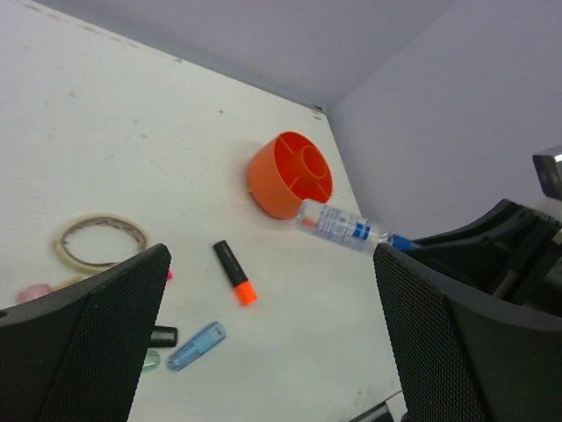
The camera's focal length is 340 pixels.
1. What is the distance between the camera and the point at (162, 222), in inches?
Close to 19.3 in.
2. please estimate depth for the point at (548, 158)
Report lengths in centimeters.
27.6 cm, roughly.
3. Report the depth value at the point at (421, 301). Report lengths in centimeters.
About 10.1 cm.
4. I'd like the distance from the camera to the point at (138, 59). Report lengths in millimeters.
That's 594 mm.
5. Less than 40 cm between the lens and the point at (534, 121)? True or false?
False
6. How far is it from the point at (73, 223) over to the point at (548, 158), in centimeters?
Roughly 48.5 cm in a straight line.
